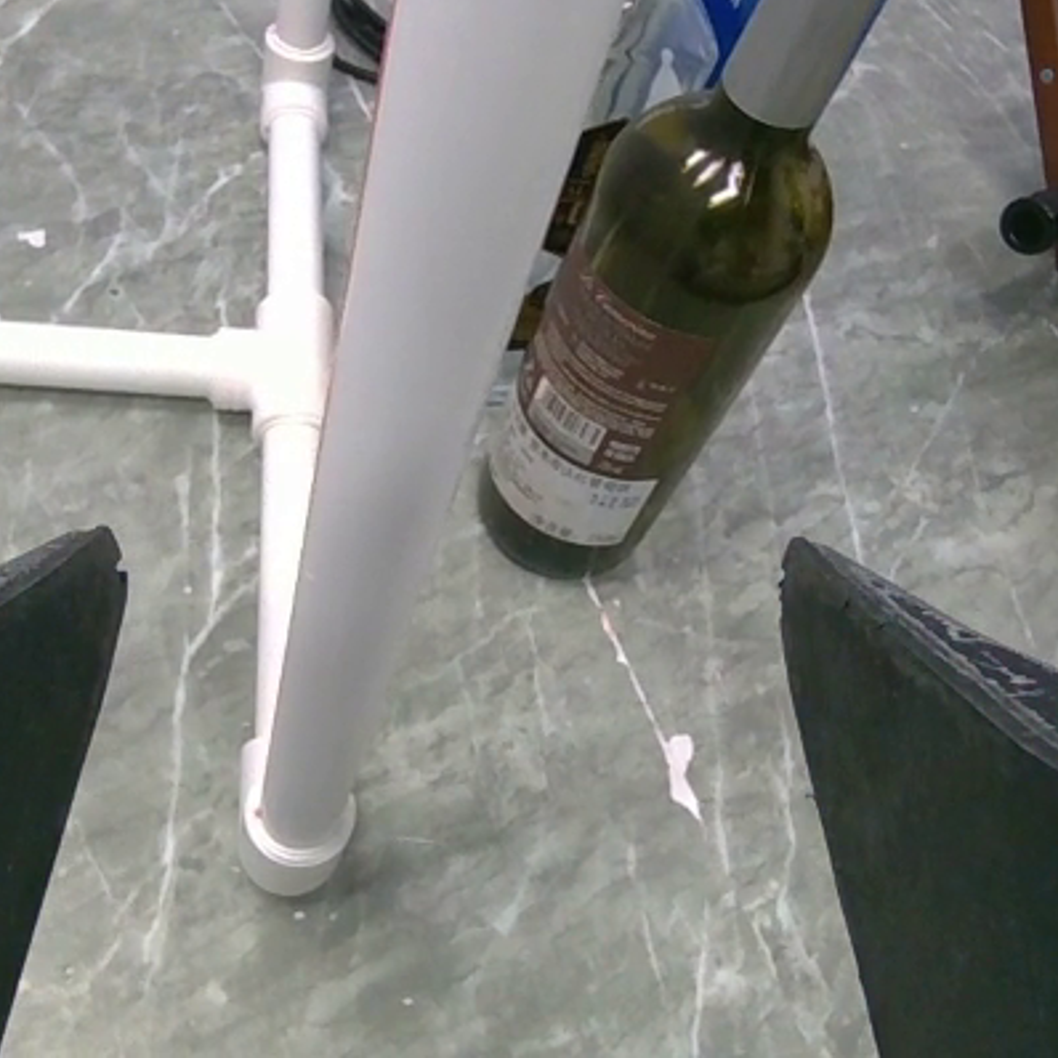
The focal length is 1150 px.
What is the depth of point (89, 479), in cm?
45.0
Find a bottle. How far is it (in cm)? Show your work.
Position in the image: (697, 253)
Opposite edges: (608, 160), (826, 251)
Size in pixels = √((826 − 608)² + (251 − 160)²) = 236 px
True size ≈ 7.0 cm
Distance = focal length × true size ÷ size in pixels = 1150 × 7.0 ÷ 236 = 34.1 cm
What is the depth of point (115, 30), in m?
0.606
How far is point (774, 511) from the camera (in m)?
0.520
